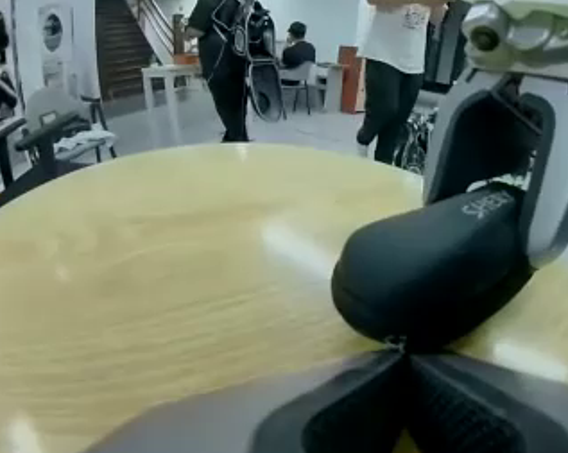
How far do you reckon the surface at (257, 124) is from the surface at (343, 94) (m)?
I'd say 1.45 meters.
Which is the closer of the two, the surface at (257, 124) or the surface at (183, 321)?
The nearer one is the surface at (183, 321).
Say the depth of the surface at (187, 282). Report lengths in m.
Estimated at 0.17 meters.
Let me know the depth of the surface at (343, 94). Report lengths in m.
Estimated at 3.71 meters.
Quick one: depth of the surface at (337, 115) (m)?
Somewhere near 3.66 meters.
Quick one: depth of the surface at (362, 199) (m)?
It's 0.24 meters away.
